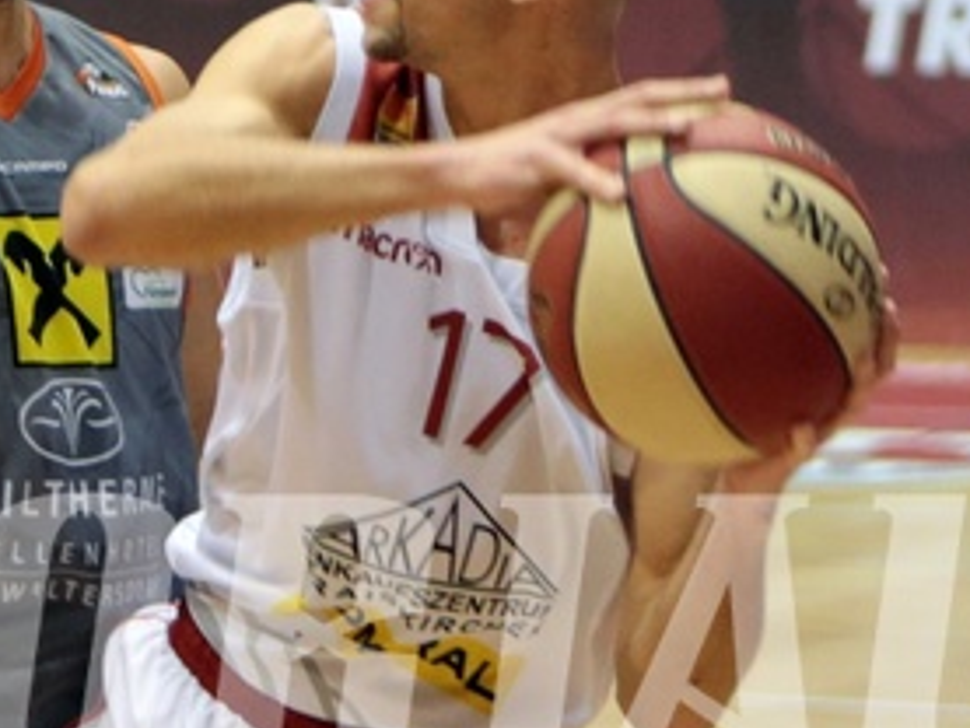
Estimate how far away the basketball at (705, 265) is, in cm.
570.7
